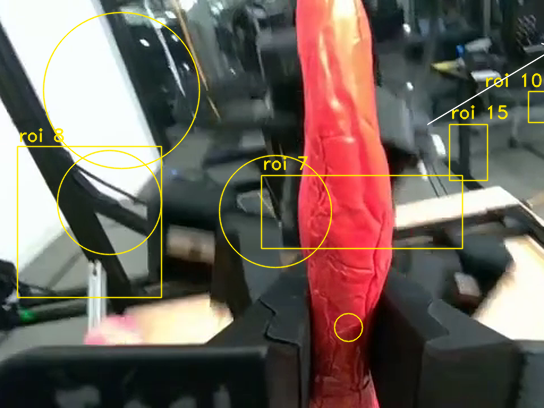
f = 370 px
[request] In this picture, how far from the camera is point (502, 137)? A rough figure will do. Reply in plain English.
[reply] It's roughly 3.0m from the lens.
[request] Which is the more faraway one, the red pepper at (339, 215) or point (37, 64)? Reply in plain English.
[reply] Point (37, 64) is the more distant one.
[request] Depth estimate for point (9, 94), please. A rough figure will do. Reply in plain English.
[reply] It's 0.5m away.
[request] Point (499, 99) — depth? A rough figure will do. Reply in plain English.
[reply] Maybe 3.1m.
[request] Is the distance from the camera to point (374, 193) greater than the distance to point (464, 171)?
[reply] No
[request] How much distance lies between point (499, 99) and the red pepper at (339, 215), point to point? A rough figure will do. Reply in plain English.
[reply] roughly 3.8m
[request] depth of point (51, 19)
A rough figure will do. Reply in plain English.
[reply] It's about 2.8m away.
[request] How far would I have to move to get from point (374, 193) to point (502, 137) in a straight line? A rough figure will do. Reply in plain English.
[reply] About 3.6m apart.
